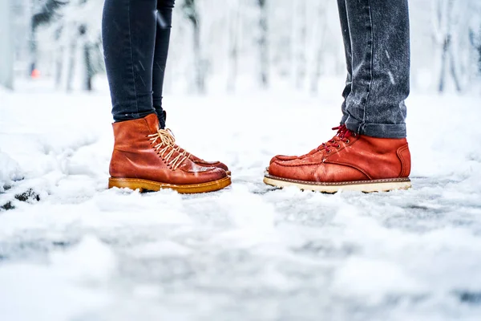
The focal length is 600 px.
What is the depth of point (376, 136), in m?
1.24
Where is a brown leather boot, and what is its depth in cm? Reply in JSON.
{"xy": [347, 166], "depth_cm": 124.3}
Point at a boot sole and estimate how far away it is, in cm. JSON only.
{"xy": [342, 184], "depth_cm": 123.6}
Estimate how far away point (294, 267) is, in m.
0.84
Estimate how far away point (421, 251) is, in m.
0.88
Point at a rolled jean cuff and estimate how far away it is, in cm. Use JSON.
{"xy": [377, 129], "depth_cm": 123.2}
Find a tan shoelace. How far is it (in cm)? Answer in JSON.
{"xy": [168, 148], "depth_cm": 124.3}
